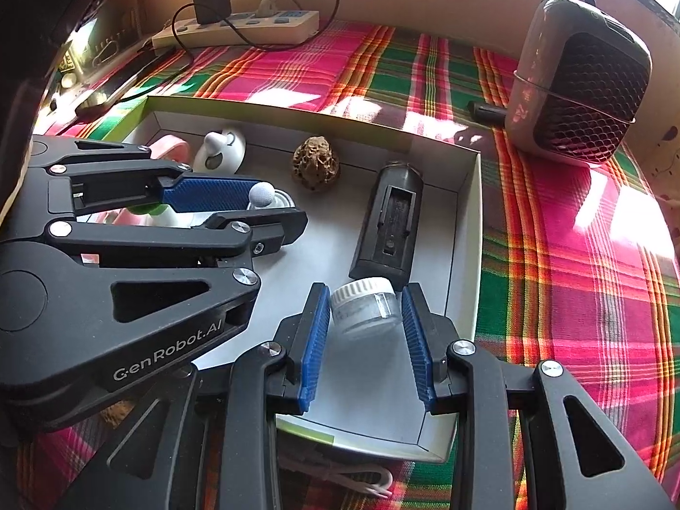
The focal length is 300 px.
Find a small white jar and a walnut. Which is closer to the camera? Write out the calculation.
Small white jar: at (363, 308), depth ≈ 10.8 cm
Walnut: at (315, 160), depth ≈ 14.6 cm
Compare the depths: 10.8 < 14.6
Answer: small white jar
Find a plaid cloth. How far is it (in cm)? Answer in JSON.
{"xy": [580, 282], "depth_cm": 14.6}
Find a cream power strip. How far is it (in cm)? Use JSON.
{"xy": [291, 26], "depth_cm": 28.5}
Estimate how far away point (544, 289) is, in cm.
14.3
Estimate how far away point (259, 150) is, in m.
0.18
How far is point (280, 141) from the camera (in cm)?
17.7
